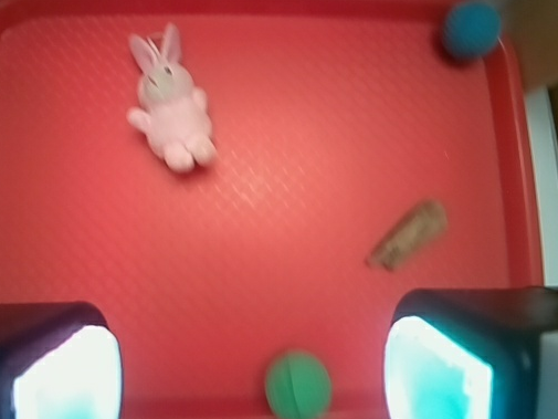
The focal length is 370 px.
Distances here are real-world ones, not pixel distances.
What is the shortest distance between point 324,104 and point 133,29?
15.2 centimetres

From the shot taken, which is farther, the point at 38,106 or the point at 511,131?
the point at 511,131

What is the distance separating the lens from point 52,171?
23.5 cm

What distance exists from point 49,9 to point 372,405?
0.365m

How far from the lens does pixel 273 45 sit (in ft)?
0.873

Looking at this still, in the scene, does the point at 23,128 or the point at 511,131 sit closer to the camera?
the point at 23,128

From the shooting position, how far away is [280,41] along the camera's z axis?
26.7 centimetres

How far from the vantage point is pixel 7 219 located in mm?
228

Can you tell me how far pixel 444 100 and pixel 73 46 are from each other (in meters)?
0.283

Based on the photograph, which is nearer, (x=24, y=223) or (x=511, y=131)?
(x=24, y=223)

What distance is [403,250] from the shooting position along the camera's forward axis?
0.262 meters

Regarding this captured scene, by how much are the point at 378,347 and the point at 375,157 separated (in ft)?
0.441

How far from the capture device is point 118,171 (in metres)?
0.243

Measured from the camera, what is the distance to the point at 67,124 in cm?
23.9

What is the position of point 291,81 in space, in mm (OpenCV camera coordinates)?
(9, -94, 266)

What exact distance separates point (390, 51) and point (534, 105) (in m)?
0.131

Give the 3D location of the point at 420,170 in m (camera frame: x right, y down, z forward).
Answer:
(0.105, -0.029, 0.277)

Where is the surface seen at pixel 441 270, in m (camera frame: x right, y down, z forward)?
(0.117, 0.044, 0.273)

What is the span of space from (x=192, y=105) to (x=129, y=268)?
116 millimetres

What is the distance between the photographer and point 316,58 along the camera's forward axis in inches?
10.66

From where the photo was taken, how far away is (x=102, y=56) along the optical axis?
0.246 m
